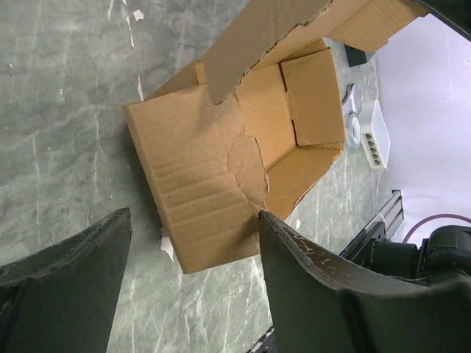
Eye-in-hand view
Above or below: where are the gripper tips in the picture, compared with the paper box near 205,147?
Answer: below
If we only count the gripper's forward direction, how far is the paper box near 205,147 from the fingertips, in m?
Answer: 0.020
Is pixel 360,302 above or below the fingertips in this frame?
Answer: below
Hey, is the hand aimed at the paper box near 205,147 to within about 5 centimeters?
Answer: yes
